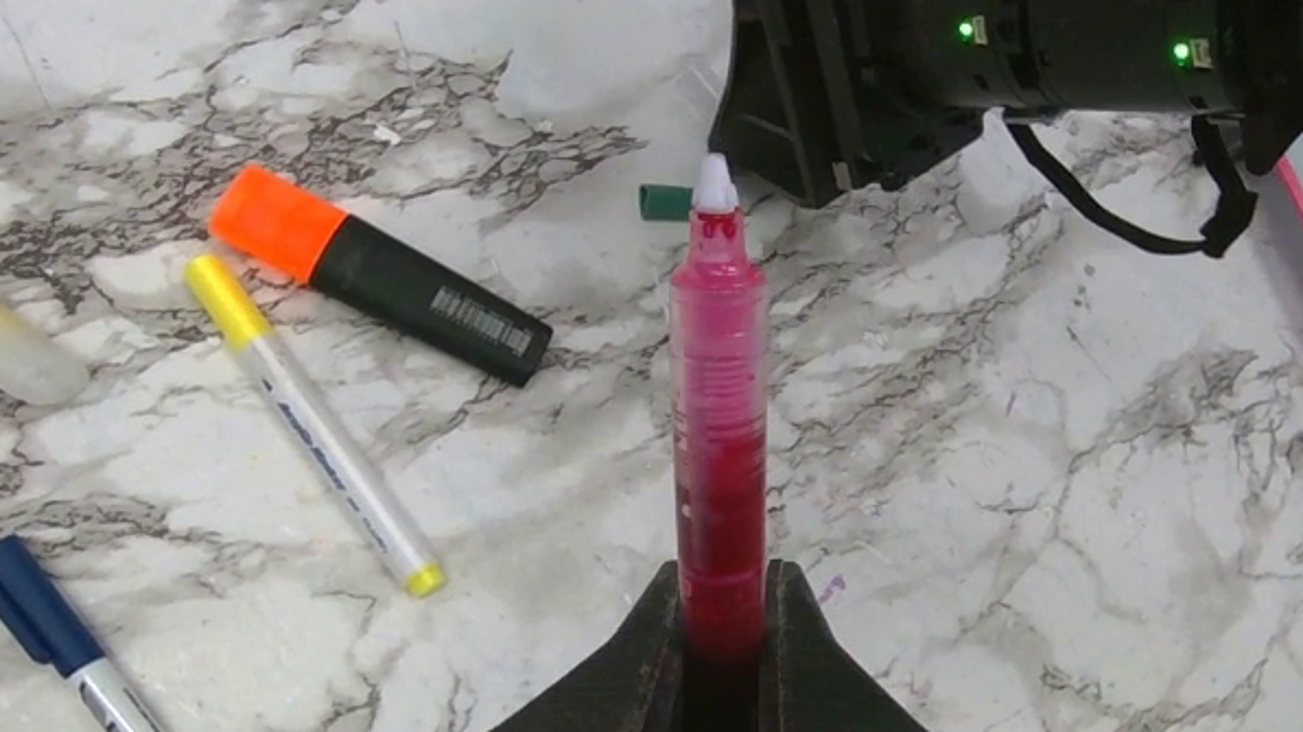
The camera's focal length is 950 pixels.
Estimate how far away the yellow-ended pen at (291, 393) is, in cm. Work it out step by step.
Actual span ≈ 12.3 cm
Opposite edges: (195, 261), (435, 591)
Apparent span = √((435 − 195)² + (591 − 261)²) = 408 px
Distance from the camera = focal length × actual span / apparent span = 950 × 12.3 / 408 = 28.6 cm
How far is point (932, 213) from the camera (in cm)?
40.3
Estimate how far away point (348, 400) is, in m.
0.30
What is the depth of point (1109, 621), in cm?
39.1
